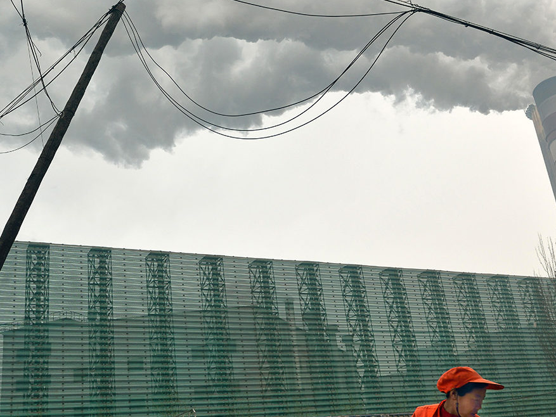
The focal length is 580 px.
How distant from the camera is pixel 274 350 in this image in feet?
94.1

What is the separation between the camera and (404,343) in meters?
33.3

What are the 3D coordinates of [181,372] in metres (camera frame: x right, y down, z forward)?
(-4.31, 7.30, 25.75)

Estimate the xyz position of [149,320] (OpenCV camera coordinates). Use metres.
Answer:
(-5.77, 5.03, 25.71)

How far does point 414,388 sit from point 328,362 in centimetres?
573

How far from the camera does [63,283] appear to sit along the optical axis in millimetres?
24153

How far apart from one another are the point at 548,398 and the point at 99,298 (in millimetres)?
28136

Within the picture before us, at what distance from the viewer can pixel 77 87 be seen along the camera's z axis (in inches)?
374

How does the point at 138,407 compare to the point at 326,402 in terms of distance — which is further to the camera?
the point at 326,402

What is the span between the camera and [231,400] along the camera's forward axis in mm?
26530

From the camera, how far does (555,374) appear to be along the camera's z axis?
37085 mm

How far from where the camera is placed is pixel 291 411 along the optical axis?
91.7 feet

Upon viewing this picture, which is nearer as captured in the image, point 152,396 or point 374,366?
point 152,396

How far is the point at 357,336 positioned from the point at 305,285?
4016 mm

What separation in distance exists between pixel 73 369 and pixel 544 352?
28.4 metres

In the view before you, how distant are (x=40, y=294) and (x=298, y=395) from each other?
43.1 feet

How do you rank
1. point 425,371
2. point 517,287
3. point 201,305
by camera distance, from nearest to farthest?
point 201,305
point 425,371
point 517,287

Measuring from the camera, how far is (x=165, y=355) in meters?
25.6

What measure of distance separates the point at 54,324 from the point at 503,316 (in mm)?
27669

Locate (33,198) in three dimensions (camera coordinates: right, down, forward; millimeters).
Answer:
(-3639, -154, 8401)

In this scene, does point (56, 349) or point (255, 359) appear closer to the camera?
point (56, 349)

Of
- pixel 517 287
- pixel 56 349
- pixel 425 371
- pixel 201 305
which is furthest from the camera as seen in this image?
pixel 517 287

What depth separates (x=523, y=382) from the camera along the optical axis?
37.0 metres
